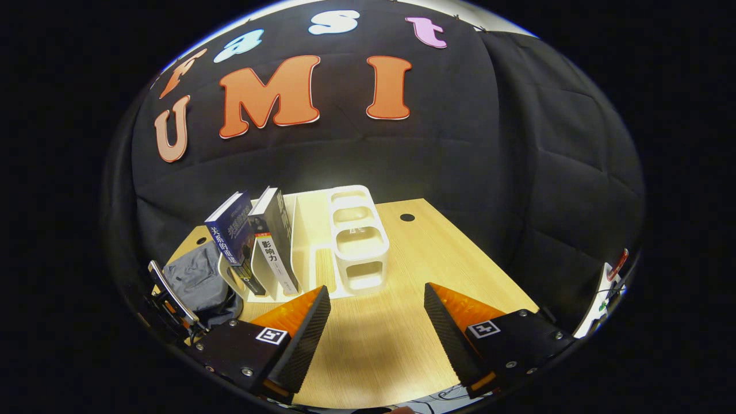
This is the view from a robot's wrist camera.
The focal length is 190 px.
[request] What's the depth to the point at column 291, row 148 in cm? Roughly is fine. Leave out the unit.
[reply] 54
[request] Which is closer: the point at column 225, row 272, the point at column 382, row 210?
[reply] point at column 225, row 272
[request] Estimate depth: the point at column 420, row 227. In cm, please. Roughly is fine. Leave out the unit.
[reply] 60
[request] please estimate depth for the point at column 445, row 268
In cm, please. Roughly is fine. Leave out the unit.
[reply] 42
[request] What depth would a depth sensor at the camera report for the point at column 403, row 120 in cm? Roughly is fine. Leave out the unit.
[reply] 56
